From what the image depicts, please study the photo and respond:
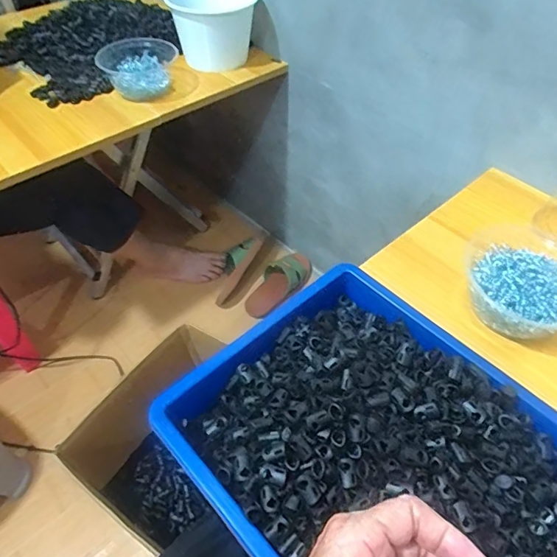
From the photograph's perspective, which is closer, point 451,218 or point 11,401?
point 451,218

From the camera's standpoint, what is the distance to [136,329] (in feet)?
3.528

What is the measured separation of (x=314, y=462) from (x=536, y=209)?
1.599 ft

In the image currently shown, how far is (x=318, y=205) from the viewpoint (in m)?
1.095

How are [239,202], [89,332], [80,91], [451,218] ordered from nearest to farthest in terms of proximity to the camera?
[451,218]
[80,91]
[89,332]
[239,202]

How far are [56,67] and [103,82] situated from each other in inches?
5.13

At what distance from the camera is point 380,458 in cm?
33.5

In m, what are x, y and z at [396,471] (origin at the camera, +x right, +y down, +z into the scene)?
(0.086, 0.139, 0.334)

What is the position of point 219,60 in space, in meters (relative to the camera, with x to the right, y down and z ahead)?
(-0.115, -0.423, 0.894)

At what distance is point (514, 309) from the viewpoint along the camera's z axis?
467 mm

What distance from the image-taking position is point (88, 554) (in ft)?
2.696

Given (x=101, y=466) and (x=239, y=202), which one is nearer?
(x=101, y=466)

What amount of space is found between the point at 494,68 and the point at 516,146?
0.368 feet

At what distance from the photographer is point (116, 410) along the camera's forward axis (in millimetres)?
733

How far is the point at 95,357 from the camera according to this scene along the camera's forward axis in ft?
3.436

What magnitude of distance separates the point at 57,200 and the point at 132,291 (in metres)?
0.421

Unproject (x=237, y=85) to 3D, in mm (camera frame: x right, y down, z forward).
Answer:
(-76, -359, 857)

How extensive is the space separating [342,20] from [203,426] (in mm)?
664

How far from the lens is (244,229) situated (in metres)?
1.333

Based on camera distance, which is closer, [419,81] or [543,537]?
[543,537]

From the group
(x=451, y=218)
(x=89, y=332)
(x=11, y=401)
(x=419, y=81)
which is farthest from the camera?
(x=89, y=332)

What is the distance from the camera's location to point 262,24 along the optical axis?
88.1cm

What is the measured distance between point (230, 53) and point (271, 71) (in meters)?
0.084
